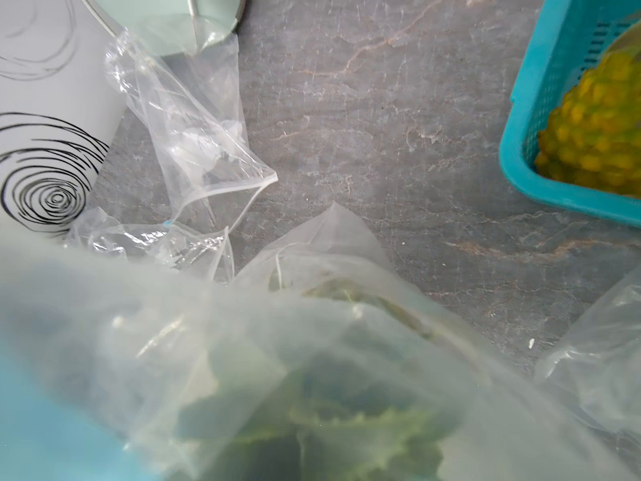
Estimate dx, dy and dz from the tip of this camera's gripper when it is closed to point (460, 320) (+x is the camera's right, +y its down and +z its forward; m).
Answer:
(0.142, 0.026, 0.178)

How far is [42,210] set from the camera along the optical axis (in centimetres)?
56.6

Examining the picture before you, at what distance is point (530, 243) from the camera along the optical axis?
26.4cm

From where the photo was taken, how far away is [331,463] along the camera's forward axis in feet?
0.365

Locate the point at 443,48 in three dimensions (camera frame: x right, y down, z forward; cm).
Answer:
(15.1, -21.9, 32.8)

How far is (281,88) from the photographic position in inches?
16.25

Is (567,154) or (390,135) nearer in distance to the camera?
(567,154)

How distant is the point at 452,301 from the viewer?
281mm

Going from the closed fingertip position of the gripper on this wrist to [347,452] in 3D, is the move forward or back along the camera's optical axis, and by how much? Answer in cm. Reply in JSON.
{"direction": "back", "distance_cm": 3.3}

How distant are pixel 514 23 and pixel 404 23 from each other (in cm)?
12.5

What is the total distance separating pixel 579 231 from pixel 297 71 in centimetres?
39.3

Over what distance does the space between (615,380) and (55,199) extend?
0.862 m

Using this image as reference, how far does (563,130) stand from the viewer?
19.9 centimetres

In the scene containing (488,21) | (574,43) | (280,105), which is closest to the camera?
(574,43)

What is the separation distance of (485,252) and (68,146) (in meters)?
0.788

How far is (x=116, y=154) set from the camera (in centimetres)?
55.2

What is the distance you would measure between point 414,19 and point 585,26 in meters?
0.178

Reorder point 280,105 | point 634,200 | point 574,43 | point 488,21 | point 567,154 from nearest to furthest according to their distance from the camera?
1. point 634,200
2. point 567,154
3. point 574,43
4. point 488,21
5. point 280,105

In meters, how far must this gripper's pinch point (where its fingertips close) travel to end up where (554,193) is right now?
0.188

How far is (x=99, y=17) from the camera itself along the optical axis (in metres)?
0.440

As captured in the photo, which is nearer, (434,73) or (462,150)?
(462,150)

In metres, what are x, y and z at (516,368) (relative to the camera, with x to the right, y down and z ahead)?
(0.183, 0.112, 0.251)

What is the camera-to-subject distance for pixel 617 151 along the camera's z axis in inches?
6.74

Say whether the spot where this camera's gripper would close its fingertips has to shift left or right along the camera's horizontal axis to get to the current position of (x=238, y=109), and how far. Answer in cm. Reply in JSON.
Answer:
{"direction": "left", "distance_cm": 12.2}

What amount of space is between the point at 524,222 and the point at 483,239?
3.9 cm

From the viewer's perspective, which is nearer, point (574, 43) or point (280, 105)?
point (574, 43)

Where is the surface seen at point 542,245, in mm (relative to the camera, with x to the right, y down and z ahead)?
(214, 4, 260)
